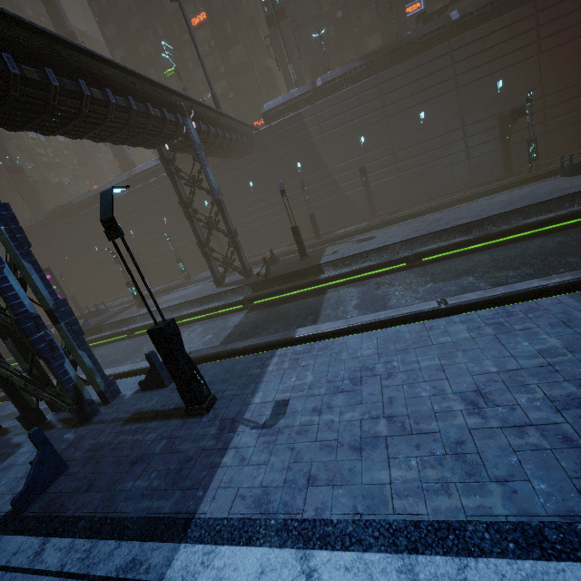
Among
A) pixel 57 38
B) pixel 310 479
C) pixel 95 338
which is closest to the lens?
pixel 310 479

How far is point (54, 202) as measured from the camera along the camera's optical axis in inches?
2338

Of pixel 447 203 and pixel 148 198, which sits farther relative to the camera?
pixel 148 198

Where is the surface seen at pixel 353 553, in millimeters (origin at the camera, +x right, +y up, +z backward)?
(761, -3168, -3502)

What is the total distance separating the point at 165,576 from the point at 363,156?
31.2 metres

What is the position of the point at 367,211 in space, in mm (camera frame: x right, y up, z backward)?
(8042, 8327, -30453)

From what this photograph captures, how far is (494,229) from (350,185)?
1778 centimetres

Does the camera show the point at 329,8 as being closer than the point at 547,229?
No

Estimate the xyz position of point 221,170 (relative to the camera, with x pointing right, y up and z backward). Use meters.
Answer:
(-7.68, 13.30, -32.12)

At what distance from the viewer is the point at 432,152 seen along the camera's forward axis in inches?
1070

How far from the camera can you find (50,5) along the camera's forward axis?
113 feet

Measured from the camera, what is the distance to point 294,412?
20.3ft

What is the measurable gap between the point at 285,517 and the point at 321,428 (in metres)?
1.62

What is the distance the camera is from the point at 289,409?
6332 millimetres

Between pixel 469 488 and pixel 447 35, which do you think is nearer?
pixel 469 488

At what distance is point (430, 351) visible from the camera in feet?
21.5

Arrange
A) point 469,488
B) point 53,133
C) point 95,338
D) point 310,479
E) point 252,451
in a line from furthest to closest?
point 95,338 > point 53,133 > point 252,451 > point 310,479 > point 469,488

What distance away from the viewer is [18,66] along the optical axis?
9.45 meters

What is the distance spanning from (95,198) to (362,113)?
111ft

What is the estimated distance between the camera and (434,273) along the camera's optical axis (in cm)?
1347

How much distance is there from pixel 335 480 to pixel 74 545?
15.2ft

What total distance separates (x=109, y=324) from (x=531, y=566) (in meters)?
27.5

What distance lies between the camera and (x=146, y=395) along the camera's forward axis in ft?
30.6
